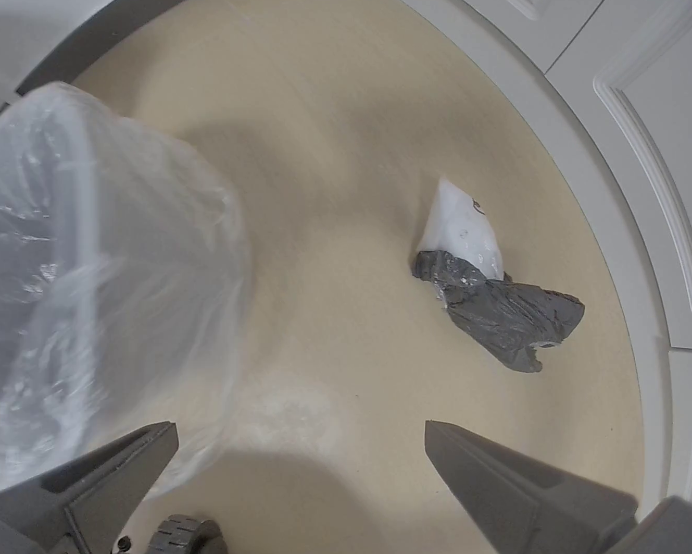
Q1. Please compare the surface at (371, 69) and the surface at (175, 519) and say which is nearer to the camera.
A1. surface at (175, 519)

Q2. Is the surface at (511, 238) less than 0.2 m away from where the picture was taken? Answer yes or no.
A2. No

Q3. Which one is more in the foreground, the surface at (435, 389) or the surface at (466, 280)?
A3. surface at (466, 280)

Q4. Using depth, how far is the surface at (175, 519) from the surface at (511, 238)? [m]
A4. 0.579

